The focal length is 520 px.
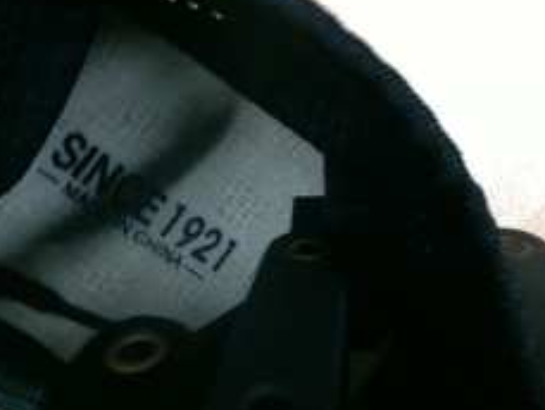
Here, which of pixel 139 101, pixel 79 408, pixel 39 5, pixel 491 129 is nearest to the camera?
pixel 79 408

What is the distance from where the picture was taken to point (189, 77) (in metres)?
0.13

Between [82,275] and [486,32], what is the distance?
0.13 meters

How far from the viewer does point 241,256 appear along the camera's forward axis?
142mm

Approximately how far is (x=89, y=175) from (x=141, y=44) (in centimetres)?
3.3

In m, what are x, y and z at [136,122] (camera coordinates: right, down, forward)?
(-0.032, -0.020, 0.127)

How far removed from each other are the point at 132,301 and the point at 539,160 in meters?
0.13

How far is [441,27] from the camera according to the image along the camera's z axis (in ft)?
0.49

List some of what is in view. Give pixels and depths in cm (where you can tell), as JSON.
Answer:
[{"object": "knitted collar", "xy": [408, 165]}, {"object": "pale insole label", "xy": [148, 206], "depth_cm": 13.3}]

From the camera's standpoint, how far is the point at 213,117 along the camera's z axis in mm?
132

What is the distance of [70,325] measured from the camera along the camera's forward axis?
0.13 m

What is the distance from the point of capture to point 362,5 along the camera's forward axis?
0.472 ft

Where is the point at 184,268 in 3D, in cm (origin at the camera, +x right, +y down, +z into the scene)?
(-2.2, 1.6, 13.9)

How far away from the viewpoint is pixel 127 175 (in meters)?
0.13

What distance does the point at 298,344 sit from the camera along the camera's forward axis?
6.2 cm

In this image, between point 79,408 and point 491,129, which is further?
point 491,129

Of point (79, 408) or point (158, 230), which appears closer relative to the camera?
point (79, 408)

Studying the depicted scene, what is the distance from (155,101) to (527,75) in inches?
4.47
